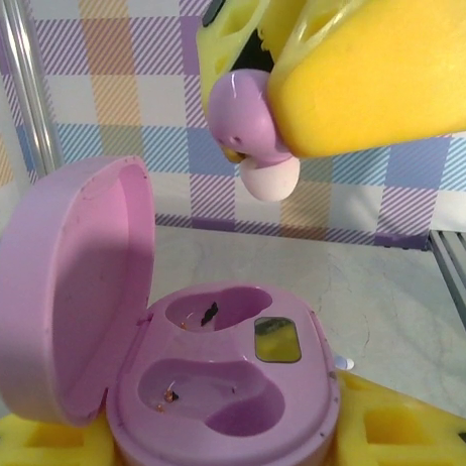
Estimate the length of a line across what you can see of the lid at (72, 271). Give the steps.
True span ≈ 4.1 cm
Edges: (51, 421), (88, 159)
Span in the image = √((88 − 51)² + (421 − 159)²) = 265 px
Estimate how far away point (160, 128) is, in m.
0.73
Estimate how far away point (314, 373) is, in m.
0.07
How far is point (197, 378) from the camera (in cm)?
7.1
